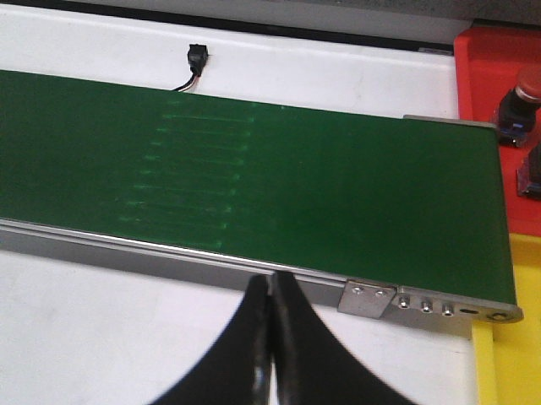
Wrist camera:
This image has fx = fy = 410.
| the yellow tray seen at <511, 355> ahead of fingertips along the gripper's pointing direction | 0.151 metres |
| Wrist-cam up/down from the tool axis toward the yellow tray seen at <511, 355> | down |
| lateral correction for the yellow tray seen at <511, 355> | right |
